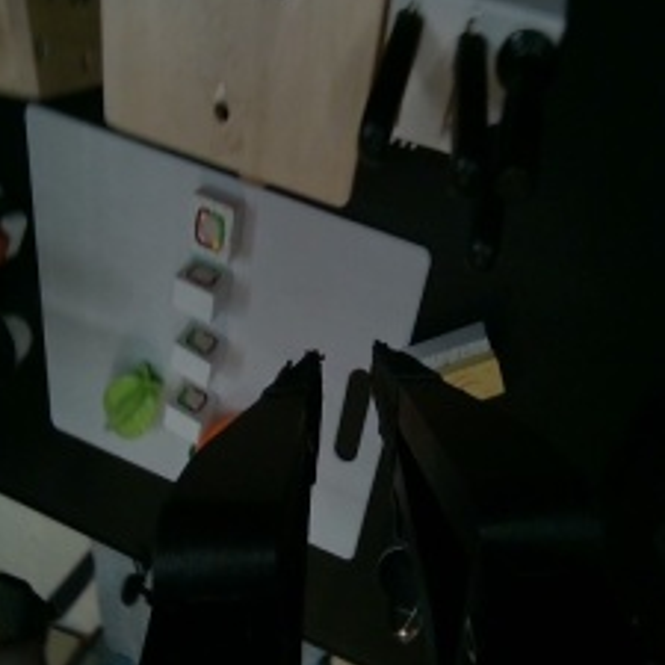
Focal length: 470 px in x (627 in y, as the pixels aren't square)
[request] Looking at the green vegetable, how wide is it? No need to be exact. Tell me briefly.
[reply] Close to 0.05 m.
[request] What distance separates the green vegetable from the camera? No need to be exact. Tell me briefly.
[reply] Somewhere near 0.44 m.
